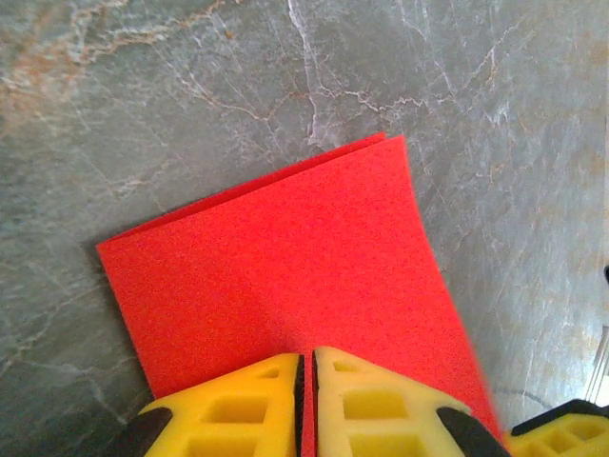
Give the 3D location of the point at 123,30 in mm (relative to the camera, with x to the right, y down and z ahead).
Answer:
(-32, -35, 66)

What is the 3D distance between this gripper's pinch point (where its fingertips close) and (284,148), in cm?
5.5

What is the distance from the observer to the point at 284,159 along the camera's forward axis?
9.4 centimetres

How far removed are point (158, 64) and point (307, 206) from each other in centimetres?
4.7

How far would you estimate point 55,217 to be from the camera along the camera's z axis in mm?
61

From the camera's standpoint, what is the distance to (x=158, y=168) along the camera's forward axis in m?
0.072

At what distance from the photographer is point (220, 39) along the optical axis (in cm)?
8.0

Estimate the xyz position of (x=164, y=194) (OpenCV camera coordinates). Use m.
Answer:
(-0.027, -0.007, 0.073)

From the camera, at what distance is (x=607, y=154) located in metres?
0.454

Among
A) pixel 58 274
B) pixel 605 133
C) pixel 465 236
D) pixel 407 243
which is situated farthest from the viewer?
pixel 605 133

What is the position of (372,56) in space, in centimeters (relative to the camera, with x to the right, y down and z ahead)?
(2.3, -5.4, 11.7)

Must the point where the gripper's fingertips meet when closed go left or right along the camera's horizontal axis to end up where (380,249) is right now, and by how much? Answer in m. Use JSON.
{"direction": "right", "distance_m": 0.024}

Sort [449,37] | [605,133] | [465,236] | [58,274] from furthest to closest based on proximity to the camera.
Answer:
1. [605,133]
2. [465,236]
3. [449,37]
4. [58,274]

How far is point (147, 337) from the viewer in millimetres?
71

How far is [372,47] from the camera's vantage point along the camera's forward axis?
0.117 m

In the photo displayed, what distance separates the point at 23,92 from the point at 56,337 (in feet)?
0.129

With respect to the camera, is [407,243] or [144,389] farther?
[407,243]

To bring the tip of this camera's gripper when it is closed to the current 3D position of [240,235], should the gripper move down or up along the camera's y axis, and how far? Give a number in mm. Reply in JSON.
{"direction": "up", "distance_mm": 33}

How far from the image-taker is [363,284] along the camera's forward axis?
0.114 meters

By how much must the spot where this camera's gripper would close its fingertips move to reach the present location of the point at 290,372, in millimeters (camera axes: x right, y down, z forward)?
(-3, -5, -16)

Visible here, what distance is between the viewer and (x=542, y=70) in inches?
9.74

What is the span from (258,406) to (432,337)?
9.2 centimetres

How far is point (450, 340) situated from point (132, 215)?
13.3 centimetres

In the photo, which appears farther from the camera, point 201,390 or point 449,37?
point 449,37

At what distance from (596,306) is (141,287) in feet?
1.832

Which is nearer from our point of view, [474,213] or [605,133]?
[474,213]

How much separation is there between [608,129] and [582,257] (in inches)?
7.19
